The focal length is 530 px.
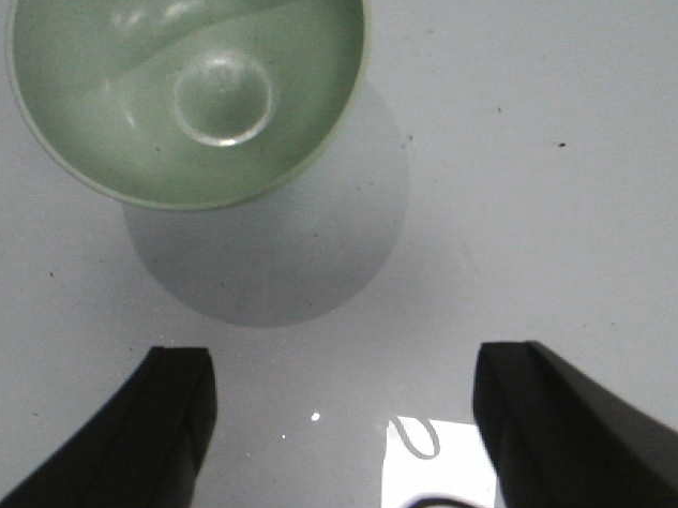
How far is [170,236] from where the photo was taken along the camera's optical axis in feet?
0.820

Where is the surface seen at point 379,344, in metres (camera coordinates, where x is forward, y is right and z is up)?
(0.246, 0.019, -0.042)

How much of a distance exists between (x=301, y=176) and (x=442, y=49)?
9.4 cm

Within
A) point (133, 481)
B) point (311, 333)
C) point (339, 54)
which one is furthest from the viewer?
point (311, 333)

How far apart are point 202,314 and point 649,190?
21.8 centimetres

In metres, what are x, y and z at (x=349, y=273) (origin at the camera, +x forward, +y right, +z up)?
(0.249, 0.005, -0.009)

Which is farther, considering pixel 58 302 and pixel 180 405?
pixel 58 302

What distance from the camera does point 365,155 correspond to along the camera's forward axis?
0.833ft

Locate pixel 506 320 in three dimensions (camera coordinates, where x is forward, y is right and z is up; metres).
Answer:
(0.246, 0.077, -0.031)

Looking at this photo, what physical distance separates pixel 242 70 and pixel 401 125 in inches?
3.25

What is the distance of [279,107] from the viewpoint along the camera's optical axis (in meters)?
0.256

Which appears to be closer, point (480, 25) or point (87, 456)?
point (87, 456)

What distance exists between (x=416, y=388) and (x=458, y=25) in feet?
0.580

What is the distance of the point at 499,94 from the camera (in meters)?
0.257

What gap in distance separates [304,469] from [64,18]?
22.3cm

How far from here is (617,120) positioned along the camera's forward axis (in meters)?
0.256

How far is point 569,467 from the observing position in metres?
0.080

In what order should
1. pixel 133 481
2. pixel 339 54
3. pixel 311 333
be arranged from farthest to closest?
pixel 311 333, pixel 339 54, pixel 133 481

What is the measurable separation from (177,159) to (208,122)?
0.91 inches

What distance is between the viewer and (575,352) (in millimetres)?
245

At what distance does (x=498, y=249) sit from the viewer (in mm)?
249

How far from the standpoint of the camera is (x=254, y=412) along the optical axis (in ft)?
0.795
